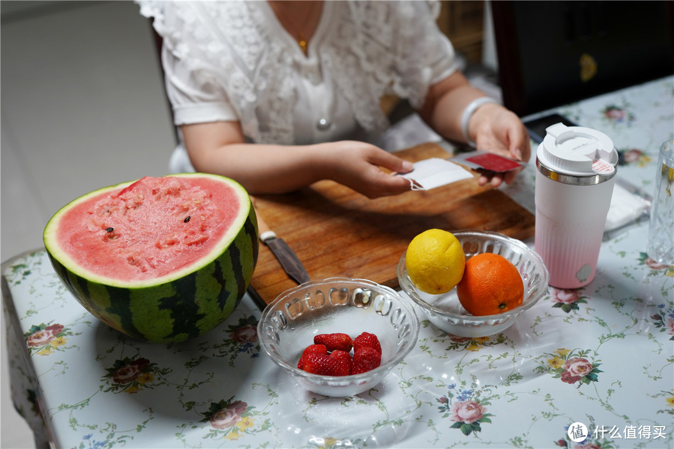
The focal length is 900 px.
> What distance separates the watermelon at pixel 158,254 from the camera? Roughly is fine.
It's 34 inches away.
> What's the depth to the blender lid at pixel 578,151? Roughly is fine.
Approximately 34 inches.
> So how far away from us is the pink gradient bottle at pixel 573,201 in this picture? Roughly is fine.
35 inches or so.
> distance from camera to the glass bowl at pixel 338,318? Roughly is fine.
The depth is 36 inches.
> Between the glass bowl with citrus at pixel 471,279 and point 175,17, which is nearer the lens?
The glass bowl with citrus at pixel 471,279 is closer.
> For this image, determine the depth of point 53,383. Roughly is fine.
It's about 35 inches away.
